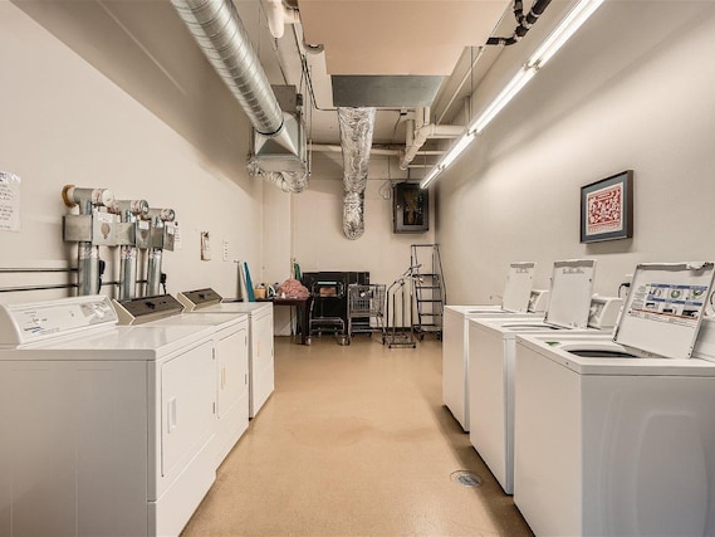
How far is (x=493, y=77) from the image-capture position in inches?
159

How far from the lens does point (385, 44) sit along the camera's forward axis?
2438 millimetres

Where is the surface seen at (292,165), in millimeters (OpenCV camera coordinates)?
(-787, -1245, 4476)

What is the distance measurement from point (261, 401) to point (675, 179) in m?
3.25

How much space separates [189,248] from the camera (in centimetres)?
337

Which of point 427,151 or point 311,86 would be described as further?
point 427,151

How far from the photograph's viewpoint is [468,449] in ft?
8.24

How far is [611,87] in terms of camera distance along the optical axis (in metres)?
2.20

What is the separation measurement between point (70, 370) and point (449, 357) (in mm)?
2521

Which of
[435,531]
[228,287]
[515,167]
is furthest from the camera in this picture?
[228,287]

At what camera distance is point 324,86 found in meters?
4.03

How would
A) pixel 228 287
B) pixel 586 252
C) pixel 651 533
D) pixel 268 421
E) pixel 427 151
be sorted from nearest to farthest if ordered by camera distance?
pixel 651 533 < pixel 586 252 < pixel 268 421 < pixel 228 287 < pixel 427 151

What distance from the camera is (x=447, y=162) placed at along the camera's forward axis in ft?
14.1

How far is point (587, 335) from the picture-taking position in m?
1.90

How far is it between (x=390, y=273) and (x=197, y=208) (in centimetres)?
418

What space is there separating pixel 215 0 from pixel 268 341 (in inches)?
103

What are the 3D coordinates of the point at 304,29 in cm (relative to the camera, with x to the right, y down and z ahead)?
(-33, -148, 229)

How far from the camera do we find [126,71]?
2440mm

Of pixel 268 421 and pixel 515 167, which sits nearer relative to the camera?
pixel 268 421

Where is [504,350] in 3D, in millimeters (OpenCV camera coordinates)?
(788, 437, 1971)

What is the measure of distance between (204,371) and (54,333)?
645 mm

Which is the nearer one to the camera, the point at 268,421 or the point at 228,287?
the point at 268,421

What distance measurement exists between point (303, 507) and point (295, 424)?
41.0 inches
